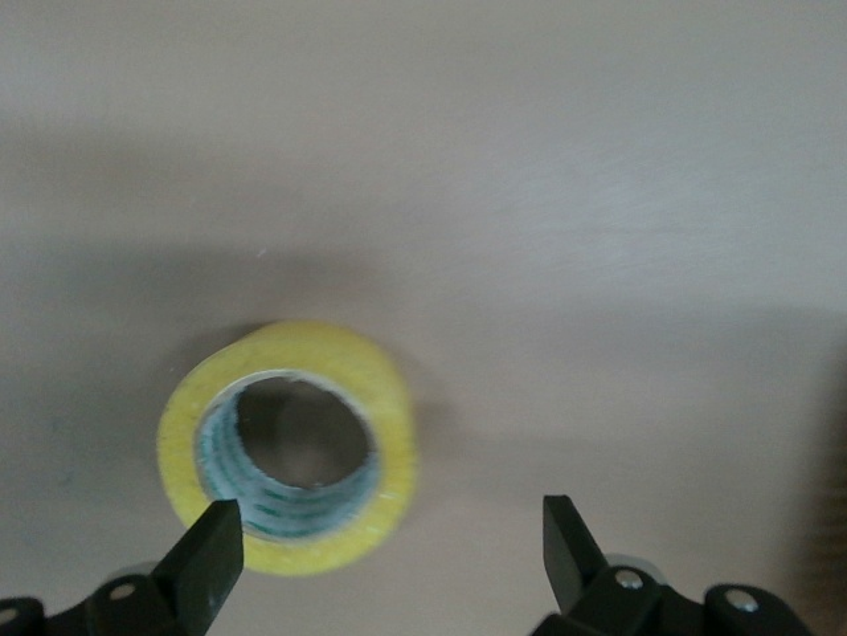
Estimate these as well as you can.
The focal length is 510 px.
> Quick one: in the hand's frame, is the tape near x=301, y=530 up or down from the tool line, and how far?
It's 43 millimetres down in the gripper's frame.
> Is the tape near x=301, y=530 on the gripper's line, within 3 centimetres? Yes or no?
No.
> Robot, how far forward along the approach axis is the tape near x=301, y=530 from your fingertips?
Looks like 63 millimetres.
